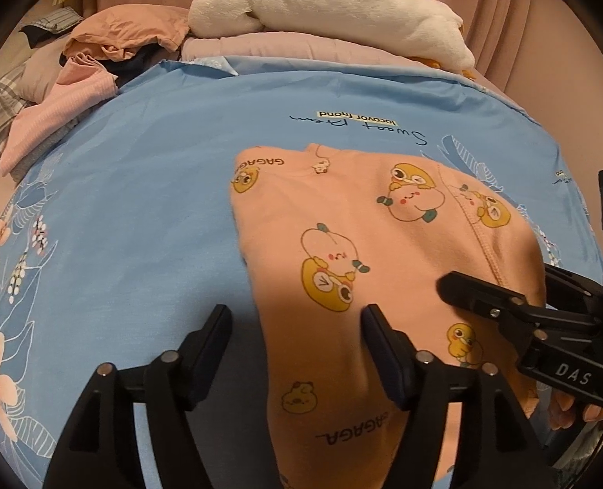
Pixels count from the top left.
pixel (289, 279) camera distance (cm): 10.2
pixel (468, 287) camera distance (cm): 10.0
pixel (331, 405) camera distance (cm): 8.1
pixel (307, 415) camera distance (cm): 7.8
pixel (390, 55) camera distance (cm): 30.8
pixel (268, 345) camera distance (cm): 9.0
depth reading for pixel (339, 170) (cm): 15.1
